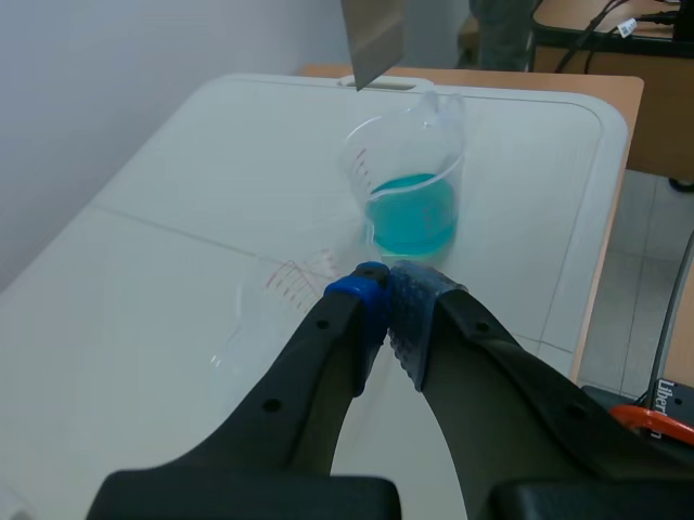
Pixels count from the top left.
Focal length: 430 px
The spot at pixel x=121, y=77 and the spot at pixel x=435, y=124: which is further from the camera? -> the spot at pixel x=121, y=77
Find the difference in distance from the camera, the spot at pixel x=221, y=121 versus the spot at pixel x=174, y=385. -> approximately 21 centimeters
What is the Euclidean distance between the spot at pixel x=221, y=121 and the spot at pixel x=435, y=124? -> approximately 32 centimeters
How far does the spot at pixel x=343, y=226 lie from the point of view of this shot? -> approximately 39 centimeters
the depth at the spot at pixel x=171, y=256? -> approximately 43 centimeters
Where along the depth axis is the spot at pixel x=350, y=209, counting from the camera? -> approximately 40 centimeters
